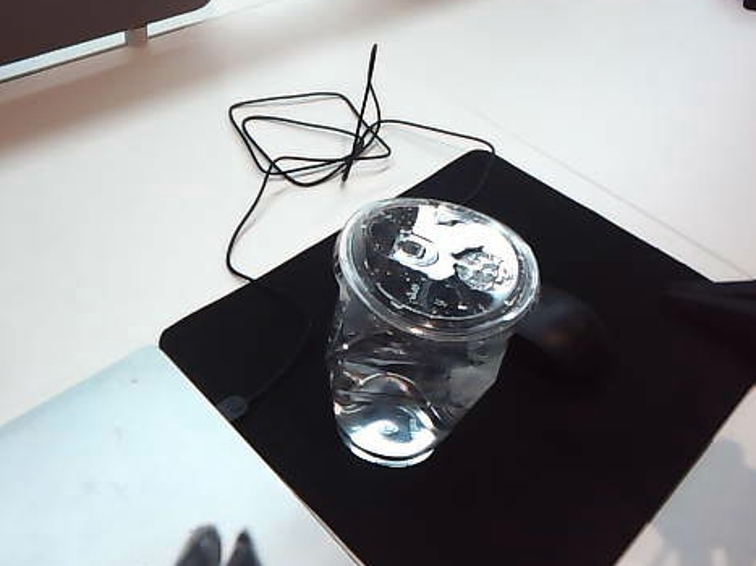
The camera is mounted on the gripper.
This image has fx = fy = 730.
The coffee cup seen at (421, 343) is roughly 86 mm across.
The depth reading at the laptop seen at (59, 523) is 376 mm.
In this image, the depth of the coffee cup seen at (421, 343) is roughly 342 mm.
